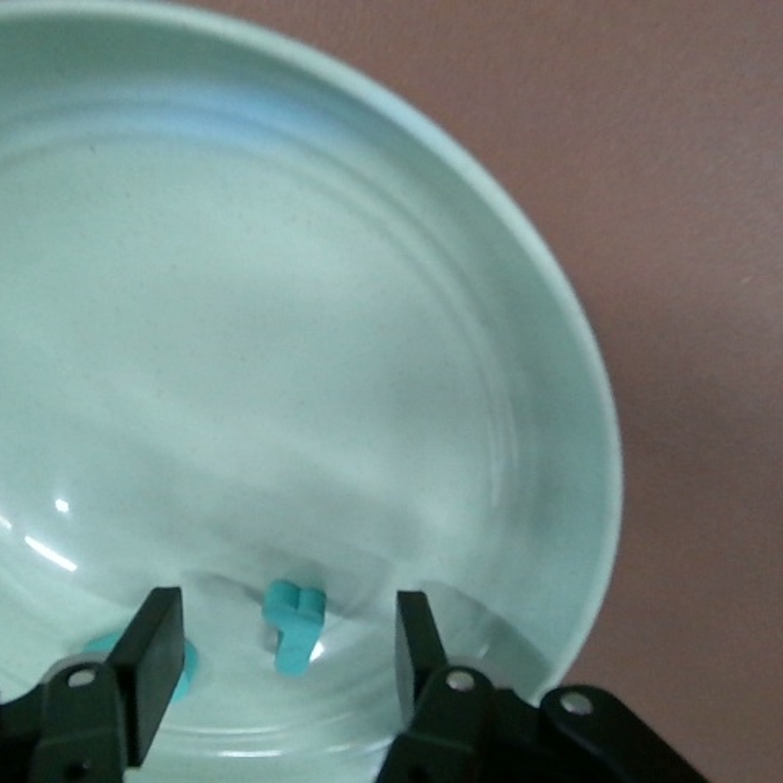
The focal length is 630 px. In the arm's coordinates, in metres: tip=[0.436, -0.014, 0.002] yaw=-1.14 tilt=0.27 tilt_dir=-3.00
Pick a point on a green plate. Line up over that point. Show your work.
Green plate: pixel (296, 294)
Going straight down, the gripper lands at: (292, 623)
Error right in the picture ≈ 0.004 m
Error up in the picture ≈ 0.086 m
Picture right, in the arm's axes = (cos(yaw), sin(yaw)) = (cos(-1.14), sin(-1.14)) = (0.418, -0.909)
Picture up, in the arm's axes = (-sin(yaw), cos(yaw)) = (0.909, 0.418)
Move = error right * picture right + error up * picture up = 0.004 * (0.418, -0.909) + 0.086 * (0.909, 0.418) = (0.080, 0.032) m
Target = tip + move = (0.436, -0.014) + (0.080, 0.032) = (0.516, 0.018) m
Length of the move = sqrt(0.080^2 + 0.032^2) = 0.086 m
Lined up before the move (within 0.02 m)? 0.086 >= 0.02, so no
